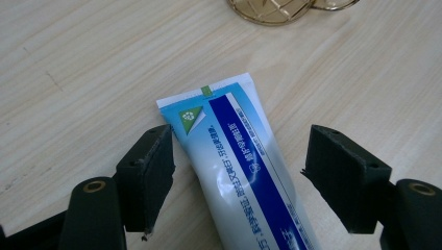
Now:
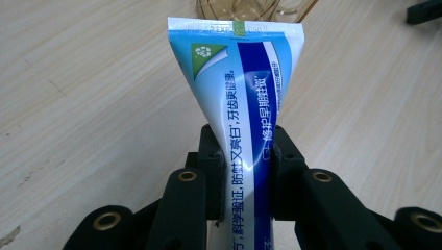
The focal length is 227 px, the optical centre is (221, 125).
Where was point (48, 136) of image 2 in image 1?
[37, 138]
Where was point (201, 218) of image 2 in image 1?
on the gripper
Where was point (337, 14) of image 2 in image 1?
out of view
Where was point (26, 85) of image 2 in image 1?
[21, 77]
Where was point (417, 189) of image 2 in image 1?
out of view
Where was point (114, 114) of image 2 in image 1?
[112, 114]
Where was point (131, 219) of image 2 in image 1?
on the gripper
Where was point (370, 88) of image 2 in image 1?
out of view
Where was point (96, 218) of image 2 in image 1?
on the gripper
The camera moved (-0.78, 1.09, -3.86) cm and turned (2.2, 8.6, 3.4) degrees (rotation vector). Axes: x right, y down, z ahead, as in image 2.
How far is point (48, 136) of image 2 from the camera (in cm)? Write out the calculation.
Same point in image 1: (37, 138)
Lens distortion: small
With the camera's turn undone = (37, 138) rotated by (-2.2, -8.6, -3.4) degrees = (-27, 163)
Disparity in x = -27 - 48 = -75 px
Pixels from centre = -27 - 221 = -248 px
Depth = (focal length · move right - pixels from centre · move ahead) / disparity = (227 · (-0.78) - (-248) · (-3.86)) / (-75) = (-177.06 - 957.28) / (-75) = -1134.34 / (-75) = 15.1 cm
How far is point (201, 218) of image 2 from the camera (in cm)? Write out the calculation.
Same point in image 1: it moves with the camera, so can't triangulate
Depth by eye ≈ 5.4 cm
